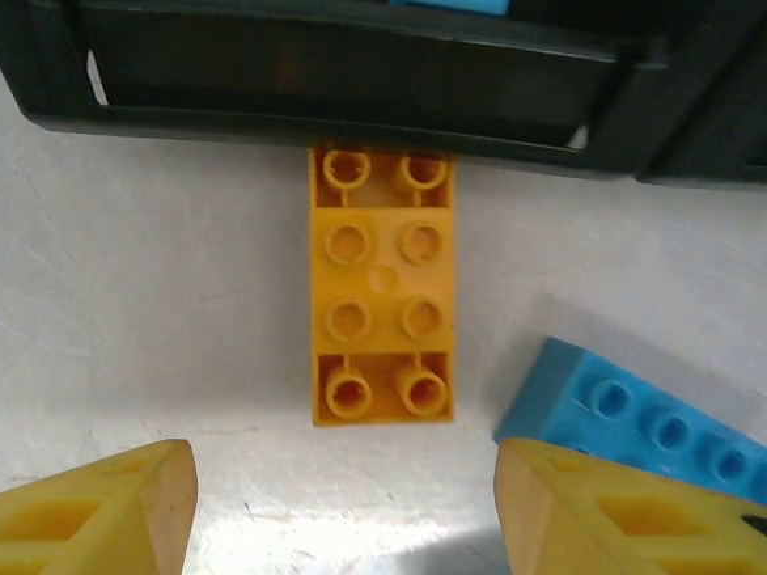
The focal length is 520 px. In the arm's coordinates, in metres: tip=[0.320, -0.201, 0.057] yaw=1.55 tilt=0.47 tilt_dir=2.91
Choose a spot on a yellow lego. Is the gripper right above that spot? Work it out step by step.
Yellow lego: pixel (382, 286)
Where the gripper would land: (335, 435)
Gap right in the picture ~ 0.010 m
Gap up in the picture ~ 0.033 m
Picture right, in the arm's axes = (cos(yaw), sin(yaw)) = (cos(1.55), sin(1.55)) = (0.021, 1.000)
Picture up, in the arm's axes = (-sin(yaw), cos(yaw)) = (-1.000, 0.021)
Move = gap right * picture right + gap up * picture up = 0.010 * (0.021, 1.000) + 0.033 * (-1.000, 0.021) = (-0.033, 0.011) m
Goal = tip + move = (0.320, -0.201) + (-0.033, 0.011) = (0.287, -0.190) m
Length of the move = sqrt((-0.033)**2 + 0.011**2) = 0.035 m
Lined up (within 0.02 m)? 0.035 >= 0.02, so no
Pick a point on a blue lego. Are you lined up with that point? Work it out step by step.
Blue lego: pixel (643, 417)
Where the gripper would land: (335, 435)
Gap right in the picture ~ 0.071 m
Gap up in the picture ~ 0.002 m
Picture right, in the arm's axes = (cos(yaw), sin(yaw)) = (cos(1.55), sin(1.55)) = (0.021, 1.000)
Picture up, in the arm's axes = (-sin(yaw), cos(yaw)) = (-1.000, 0.021)
Move = gap right * picture right + gap up * picture up = 0.071 * (0.021, 1.000) + 0.002 * (-1.000, 0.021) = (-0.001, 0.071) m
Goal = tip + move = (0.320, -0.201) + (-0.001, 0.071) = (0.319, -0.130) m
Length of the move = sqrt((-0.001)**2 + 0.071**2) = 0.071 m
Lined up (within 0.02 m)? 0.071 >= 0.02, so no
